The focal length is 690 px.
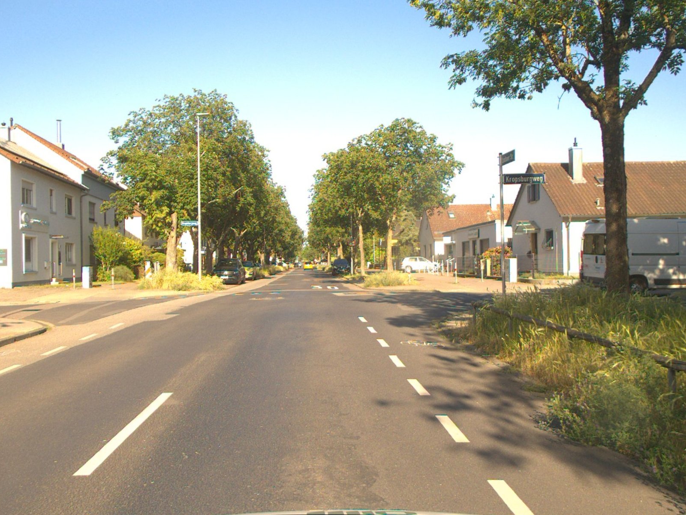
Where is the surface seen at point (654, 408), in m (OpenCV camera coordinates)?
(2.51, 1.16, 5.65)

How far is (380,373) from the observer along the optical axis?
29.6ft

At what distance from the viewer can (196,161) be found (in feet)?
125

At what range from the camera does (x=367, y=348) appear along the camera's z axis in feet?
37.1

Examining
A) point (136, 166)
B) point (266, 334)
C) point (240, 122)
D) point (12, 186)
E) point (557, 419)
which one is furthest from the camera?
point (240, 122)

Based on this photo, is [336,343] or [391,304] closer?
[336,343]

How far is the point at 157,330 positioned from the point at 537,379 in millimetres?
8564

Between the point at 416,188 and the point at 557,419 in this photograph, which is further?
the point at 416,188

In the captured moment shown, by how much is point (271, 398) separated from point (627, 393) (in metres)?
3.62

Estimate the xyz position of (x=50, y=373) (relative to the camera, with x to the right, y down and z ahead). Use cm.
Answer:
(-403, 152, 945)

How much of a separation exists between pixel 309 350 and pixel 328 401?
366 centimetres

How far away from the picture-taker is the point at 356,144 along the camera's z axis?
36.4 meters

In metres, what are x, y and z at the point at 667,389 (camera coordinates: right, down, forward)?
(2.68, 1.04, 5.80)

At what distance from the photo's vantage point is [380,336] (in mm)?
12987

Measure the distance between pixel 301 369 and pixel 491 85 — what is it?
22.0 ft

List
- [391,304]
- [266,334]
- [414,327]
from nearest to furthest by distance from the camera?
[266,334]
[414,327]
[391,304]

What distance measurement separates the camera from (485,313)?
515 inches

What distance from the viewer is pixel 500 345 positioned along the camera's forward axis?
1083 cm

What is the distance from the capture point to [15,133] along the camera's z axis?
46102 millimetres

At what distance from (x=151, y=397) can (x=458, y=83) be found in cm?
812

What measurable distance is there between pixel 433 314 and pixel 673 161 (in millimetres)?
28087

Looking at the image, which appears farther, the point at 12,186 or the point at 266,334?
the point at 12,186

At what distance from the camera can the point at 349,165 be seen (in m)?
35.7
